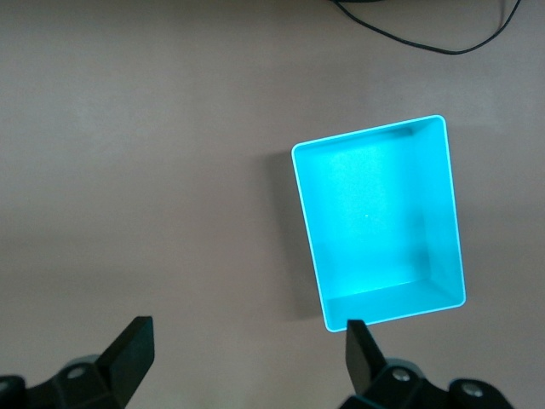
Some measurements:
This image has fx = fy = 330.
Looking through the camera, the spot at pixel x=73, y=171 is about 24 inches away.
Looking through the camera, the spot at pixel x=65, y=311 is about 26 inches away.
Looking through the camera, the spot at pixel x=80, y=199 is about 24 inches away.
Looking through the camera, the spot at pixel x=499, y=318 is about 26 inches away.
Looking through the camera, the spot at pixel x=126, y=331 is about 5 inches away.
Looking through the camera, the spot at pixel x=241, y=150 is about 24 inches away.
